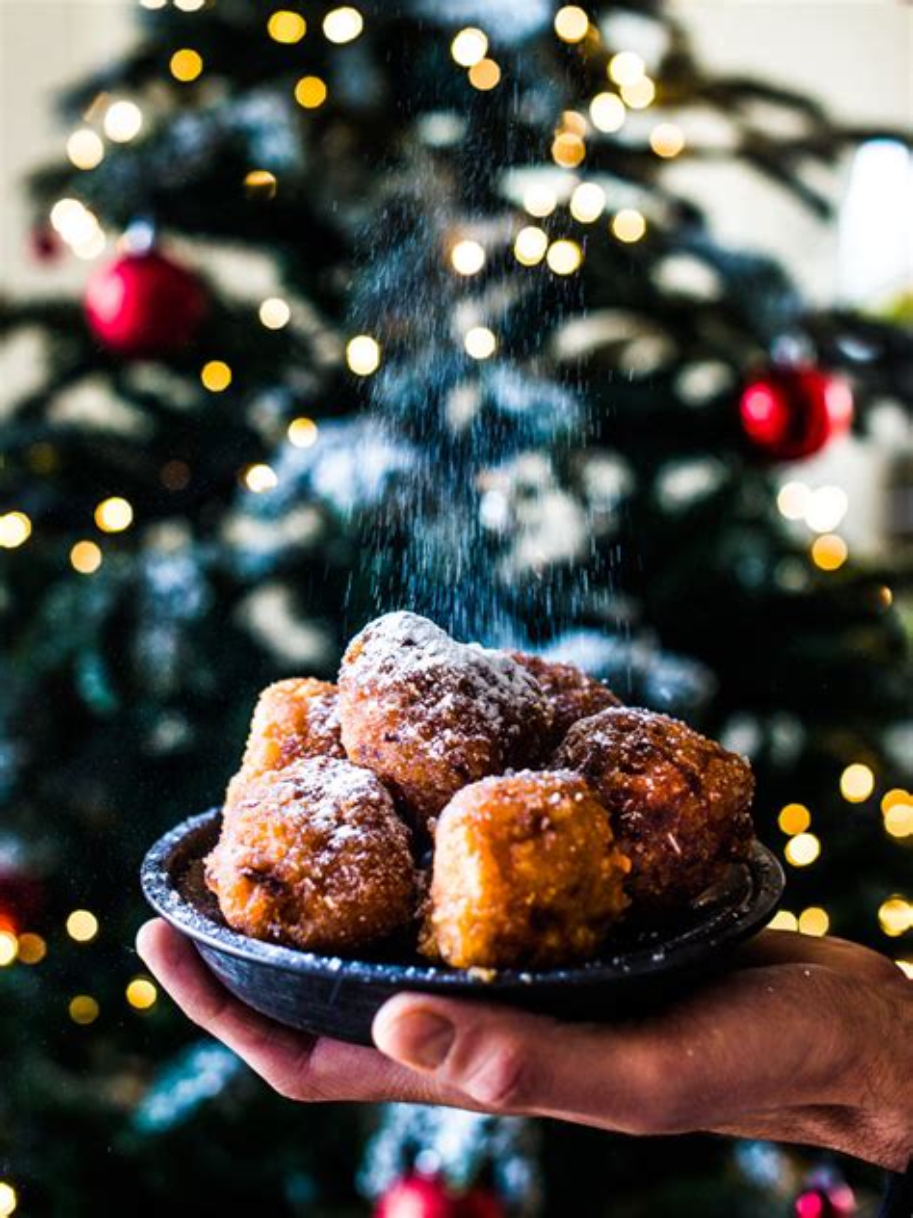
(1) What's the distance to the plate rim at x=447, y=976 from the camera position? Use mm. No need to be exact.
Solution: 515
